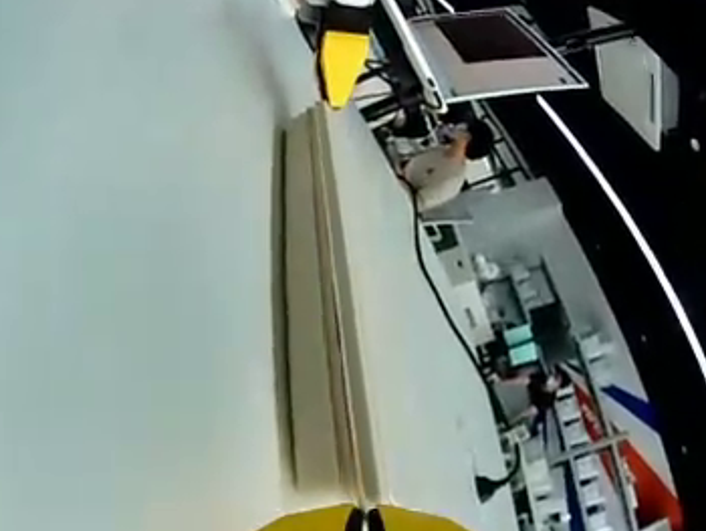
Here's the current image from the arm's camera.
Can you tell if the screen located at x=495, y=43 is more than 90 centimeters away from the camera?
No

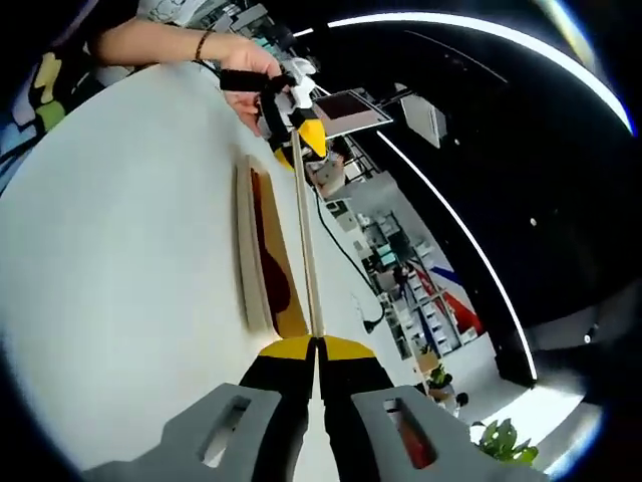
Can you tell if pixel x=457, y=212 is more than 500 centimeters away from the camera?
No

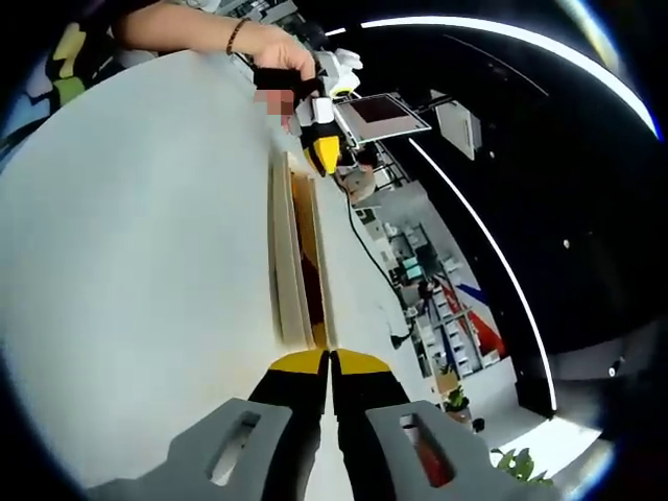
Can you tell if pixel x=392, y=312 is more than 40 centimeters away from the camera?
Yes

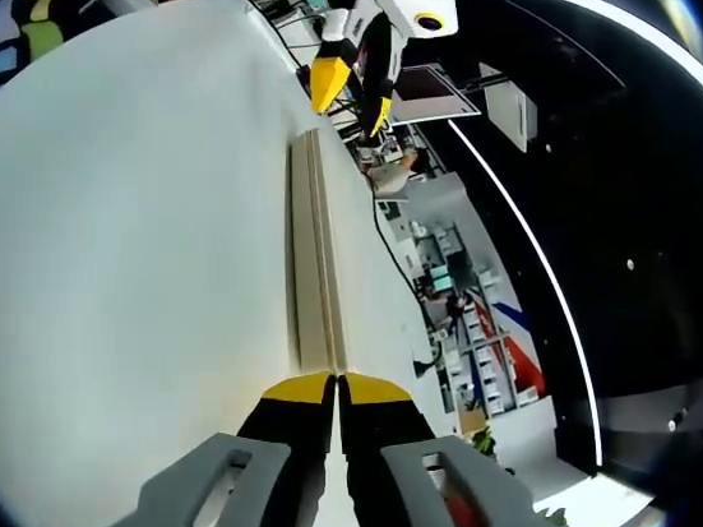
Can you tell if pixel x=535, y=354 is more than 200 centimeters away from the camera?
Yes

